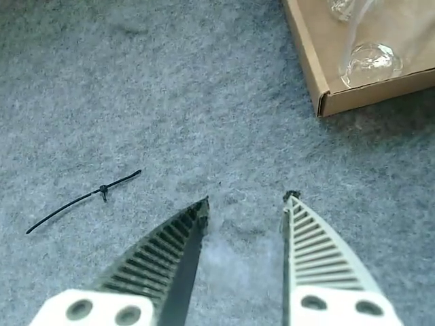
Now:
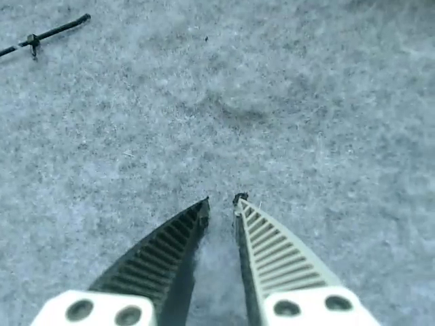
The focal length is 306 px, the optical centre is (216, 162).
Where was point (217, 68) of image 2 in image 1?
[228, 199]
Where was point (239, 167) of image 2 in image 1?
[250, 265]
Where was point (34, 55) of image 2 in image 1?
[104, 198]
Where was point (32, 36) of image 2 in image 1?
[103, 186]
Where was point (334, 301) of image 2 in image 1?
on the gripper
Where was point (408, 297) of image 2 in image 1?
out of view
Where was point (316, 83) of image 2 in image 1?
hidden
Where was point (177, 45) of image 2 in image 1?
[200, 186]
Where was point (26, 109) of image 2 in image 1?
[100, 235]
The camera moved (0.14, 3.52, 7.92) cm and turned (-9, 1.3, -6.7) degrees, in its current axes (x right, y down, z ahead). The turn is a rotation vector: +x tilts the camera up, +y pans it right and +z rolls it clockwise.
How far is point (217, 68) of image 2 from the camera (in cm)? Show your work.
Same point in image 1: (228, 199)
Lens distortion: small
Without the rotation = (228, 199) rotated by (9, -1.3, 6.7) degrees = (219, 152)
Shift in y = 152 - 68 = 84 px
Pixels from centre = 152 - 162 = -10 px
Depth = (focal length × move down - pixels from centre × move ahead) / shift = (306 × 3.52 - (-10) × 7.92) / 84 = (1077.12 - (-79.2)) / 84 = 1156.32 / 84 = 13.8 cm
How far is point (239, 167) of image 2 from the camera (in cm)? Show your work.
Same point in image 1: (250, 265)
Lens distortion: small
Without the rotation = (250, 265) rotated by (9, -1.3, 6.7) degrees = (233, 216)
Shift in y = 216 - 167 = 49 px
Pixels from centre = 216 - 162 = 54 px
Depth = (focal length × move down - pixels from centre × move ahead) / shift = (306 × 3.52 - 54 × 7.92) / 49 = (1077.12 - 427.68) / 49 = 649.44 / 49 = 13.3 cm
